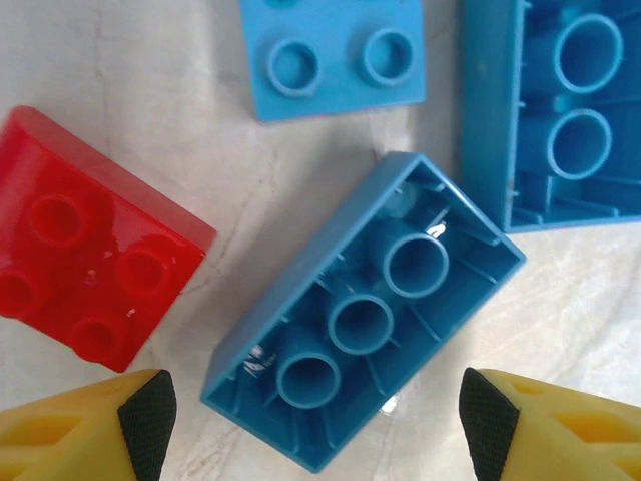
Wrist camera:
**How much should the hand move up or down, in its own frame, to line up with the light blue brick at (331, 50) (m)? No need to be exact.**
0.07 meters up

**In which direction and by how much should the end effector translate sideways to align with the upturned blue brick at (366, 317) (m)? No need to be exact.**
0.01 meters to the right

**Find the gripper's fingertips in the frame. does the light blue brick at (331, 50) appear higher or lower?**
higher

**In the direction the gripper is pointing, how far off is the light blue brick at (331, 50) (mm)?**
7 millimeters

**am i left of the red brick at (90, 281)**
no

